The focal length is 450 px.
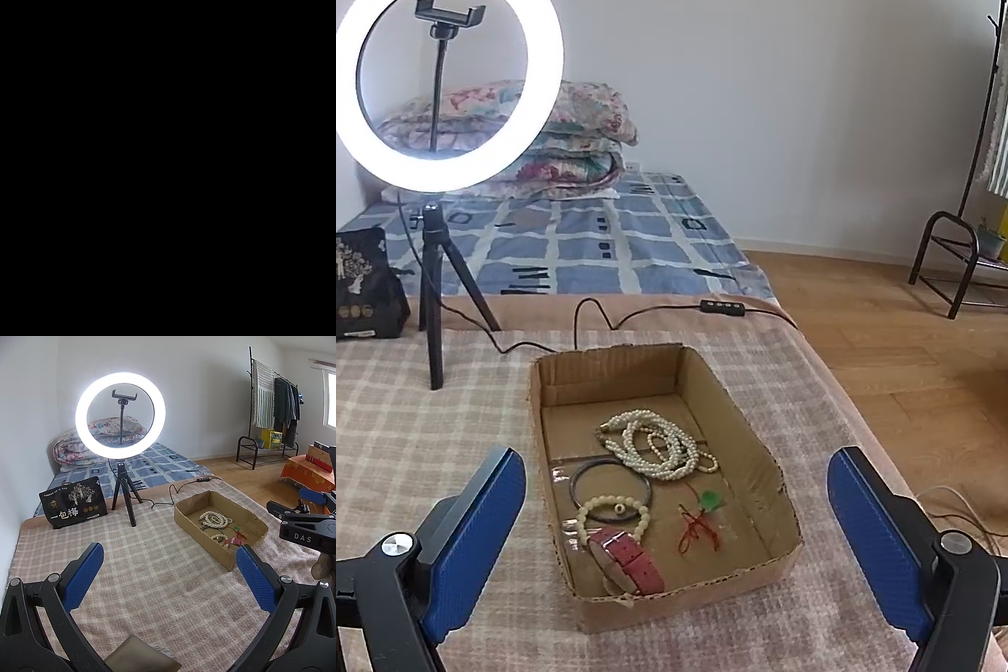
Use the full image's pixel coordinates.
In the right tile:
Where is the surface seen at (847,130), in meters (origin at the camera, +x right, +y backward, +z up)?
(0.739, -1.647, 0.868)

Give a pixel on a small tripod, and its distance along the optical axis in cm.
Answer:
(434, 312), 45.6 cm

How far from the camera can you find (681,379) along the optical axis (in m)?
0.484

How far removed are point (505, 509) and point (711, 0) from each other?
1.769m

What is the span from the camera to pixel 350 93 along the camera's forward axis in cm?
32.1

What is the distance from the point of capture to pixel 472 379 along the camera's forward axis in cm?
47.6

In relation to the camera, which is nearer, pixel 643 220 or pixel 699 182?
pixel 643 220

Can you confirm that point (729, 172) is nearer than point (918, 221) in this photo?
Yes

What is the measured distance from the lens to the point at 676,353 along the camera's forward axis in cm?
47.5

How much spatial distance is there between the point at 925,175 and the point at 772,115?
2.740 ft

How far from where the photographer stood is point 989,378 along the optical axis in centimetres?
121.8

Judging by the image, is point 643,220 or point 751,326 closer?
point 751,326

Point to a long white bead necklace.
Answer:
(658, 440)

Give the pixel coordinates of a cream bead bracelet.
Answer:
(612, 514)

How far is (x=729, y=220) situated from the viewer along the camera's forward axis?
71.55 inches

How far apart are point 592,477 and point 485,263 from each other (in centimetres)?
55.7

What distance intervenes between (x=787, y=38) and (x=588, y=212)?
3.669 ft

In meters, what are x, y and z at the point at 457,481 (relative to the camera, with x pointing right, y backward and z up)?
(-0.193, -0.356, -0.131)

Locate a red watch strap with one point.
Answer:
(628, 564)

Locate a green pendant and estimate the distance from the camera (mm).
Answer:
[700,520], 342 mm

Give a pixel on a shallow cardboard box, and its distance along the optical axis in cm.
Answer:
(742, 586), 27.4 cm

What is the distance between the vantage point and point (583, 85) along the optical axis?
1.041 m

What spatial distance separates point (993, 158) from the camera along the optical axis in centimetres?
136.2
